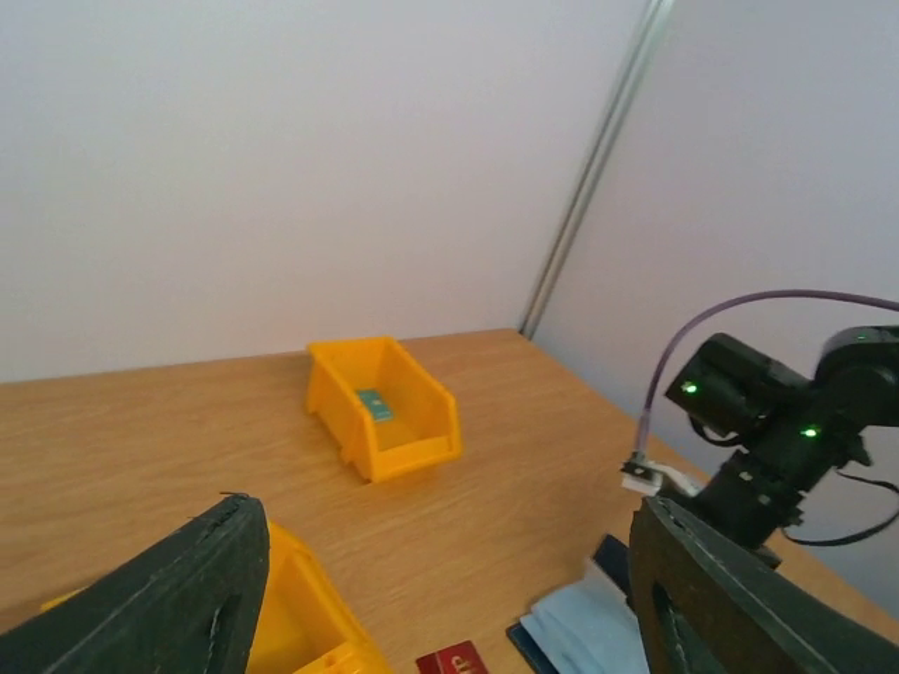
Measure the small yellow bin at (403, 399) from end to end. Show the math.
True size ≈ 15.7 cm
Endpoints: (317, 414), (454, 402)
Size in the image = √((454 - 317)² + (414 - 402)²) = 138 px
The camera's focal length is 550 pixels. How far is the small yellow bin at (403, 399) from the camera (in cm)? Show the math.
Depth = focal length × true size / size in the image = 550 × 15.7 / 138 = 62.6 cm
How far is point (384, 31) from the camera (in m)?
0.594
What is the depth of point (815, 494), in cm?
72.7
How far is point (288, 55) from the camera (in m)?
0.547
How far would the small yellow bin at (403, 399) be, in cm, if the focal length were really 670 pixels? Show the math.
Depth = focal length × true size / size in the image = 670 × 15.7 / 138 = 76.2 cm
